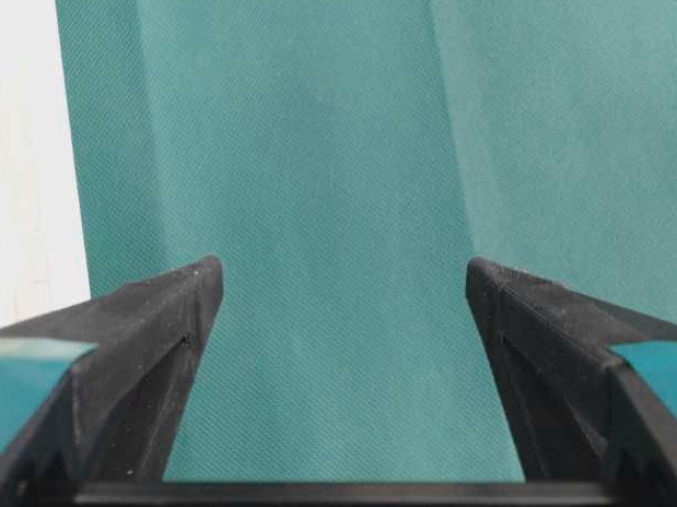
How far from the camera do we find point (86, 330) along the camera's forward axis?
0.111m

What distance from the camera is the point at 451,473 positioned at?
228 mm

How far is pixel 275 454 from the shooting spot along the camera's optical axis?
9.05 inches

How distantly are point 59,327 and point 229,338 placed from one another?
4.90 inches

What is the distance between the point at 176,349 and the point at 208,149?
115mm

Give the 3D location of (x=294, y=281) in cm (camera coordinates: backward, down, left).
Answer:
(-23.6, 0.9, 1.5)

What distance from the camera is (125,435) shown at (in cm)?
12.9

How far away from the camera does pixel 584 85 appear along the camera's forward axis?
24.0 centimetres

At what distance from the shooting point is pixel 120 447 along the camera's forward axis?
0.418 ft

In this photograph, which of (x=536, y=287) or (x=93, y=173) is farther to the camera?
(x=93, y=173)

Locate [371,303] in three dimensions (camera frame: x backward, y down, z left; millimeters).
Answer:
(-235, 17, -11)

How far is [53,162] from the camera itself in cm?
20.0

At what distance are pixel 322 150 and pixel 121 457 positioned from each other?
140 mm

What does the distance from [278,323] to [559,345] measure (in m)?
0.136

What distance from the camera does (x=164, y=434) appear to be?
13.2 cm

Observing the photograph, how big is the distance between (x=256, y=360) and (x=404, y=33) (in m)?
0.124

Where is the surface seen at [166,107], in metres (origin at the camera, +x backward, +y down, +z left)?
(-0.243, -0.051, 0.060)

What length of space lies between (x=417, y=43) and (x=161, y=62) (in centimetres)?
9.1

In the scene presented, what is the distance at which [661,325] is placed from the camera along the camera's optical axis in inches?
4.37

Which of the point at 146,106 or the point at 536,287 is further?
the point at 146,106
